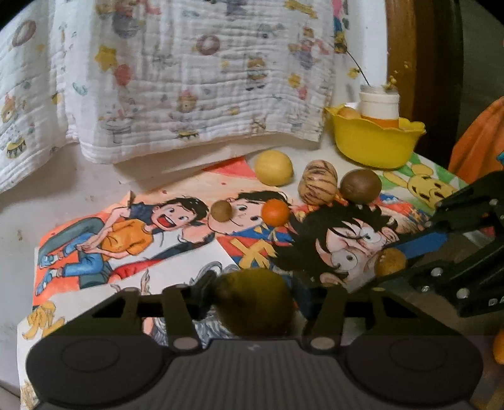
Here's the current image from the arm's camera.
**Question:** If this photo were rotated 180 degrees, which side would the yellow bowl at (373, 145) be on, right or left?
**Answer:** Left.

**Question:** If the hand sits mid-frame, which side of it, right or left, has more room to spare because of the yellow bowl at (373, 145)?
**Answer:** Left.

